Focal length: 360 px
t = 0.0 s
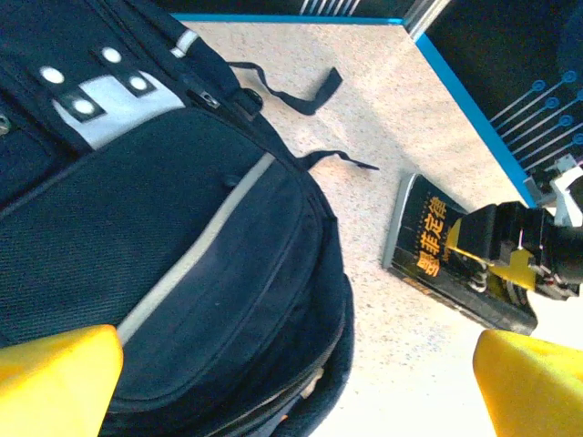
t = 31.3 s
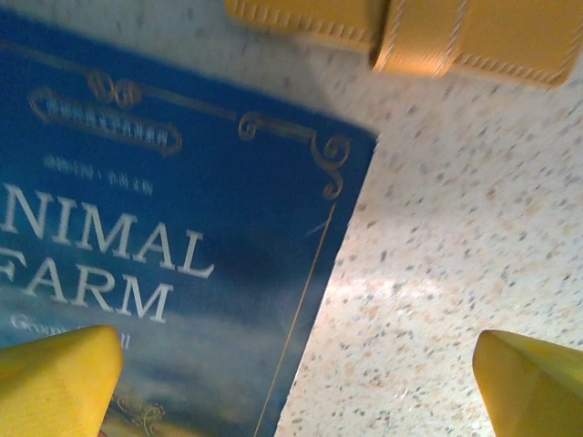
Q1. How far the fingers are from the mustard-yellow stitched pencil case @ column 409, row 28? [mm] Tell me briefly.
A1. Looks like 91 millimeters.

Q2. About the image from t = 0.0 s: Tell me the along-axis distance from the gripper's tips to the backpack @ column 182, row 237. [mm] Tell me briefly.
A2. About 153 millimeters along the axis.

